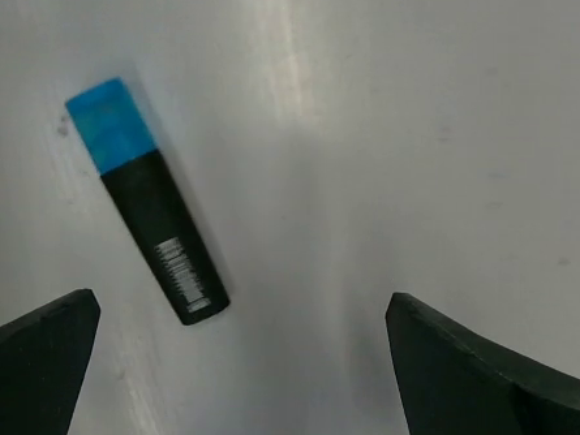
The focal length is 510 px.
Question: Depth reading at the table at [417, 86], in centimetres?
Answer: 21.7 centimeters.

Question: Depth reading at the point at [168, 125], in centimetres?
Answer: 21.6 centimeters.

Question: Depth reading at the blue highlighter at [149, 223], in centimetres?
Answer: 20.8 centimeters.

Question: Depth reading at the point at [327, 5], in centimetres?
Answer: 21.2 centimeters.

Question: Depth reading at the point at [455, 352], in centimetres?
Answer: 9.8 centimeters.

Question: Depth reading at the point at [502, 56], in centimetres?
Answer: 21.6 centimeters.

Question: Need the camera-distance difference: the point at [288, 89] minus the point at [47, 408]. I need it in centimetres.
Answer: 10.5 centimeters.

